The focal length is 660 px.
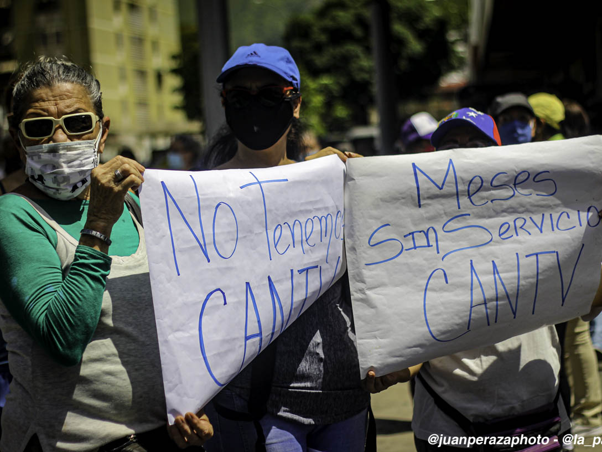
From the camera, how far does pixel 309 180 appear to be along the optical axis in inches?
83.1

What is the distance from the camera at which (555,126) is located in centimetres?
488

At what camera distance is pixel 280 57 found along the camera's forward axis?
89.5 inches

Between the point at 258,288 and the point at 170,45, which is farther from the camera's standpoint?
the point at 170,45

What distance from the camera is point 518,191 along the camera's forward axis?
2144 mm

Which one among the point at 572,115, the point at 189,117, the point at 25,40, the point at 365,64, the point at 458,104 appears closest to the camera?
the point at 572,115

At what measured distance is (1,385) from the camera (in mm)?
2823

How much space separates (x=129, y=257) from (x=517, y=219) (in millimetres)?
1226

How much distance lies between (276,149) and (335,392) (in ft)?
2.73

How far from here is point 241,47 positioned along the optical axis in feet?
7.53

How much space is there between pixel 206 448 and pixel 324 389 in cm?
45

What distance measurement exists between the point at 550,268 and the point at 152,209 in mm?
1268

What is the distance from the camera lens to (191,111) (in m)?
25.1

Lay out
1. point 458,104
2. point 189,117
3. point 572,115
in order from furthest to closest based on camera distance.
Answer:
1. point 189,117
2. point 458,104
3. point 572,115

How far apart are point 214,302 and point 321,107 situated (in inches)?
1015

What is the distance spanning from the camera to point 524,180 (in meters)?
2.14

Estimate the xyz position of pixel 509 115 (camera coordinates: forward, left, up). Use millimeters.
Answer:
(4125, -1304, 689)

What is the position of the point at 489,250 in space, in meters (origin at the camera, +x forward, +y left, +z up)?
(2.12, -0.61, -0.08)

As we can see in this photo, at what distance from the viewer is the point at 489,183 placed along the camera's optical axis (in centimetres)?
213

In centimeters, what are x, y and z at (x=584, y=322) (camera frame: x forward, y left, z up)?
(402, -172, -59)

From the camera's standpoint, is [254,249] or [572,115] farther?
[572,115]

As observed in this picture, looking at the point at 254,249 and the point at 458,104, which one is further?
the point at 458,104

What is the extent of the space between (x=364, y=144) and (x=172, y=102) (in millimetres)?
20016
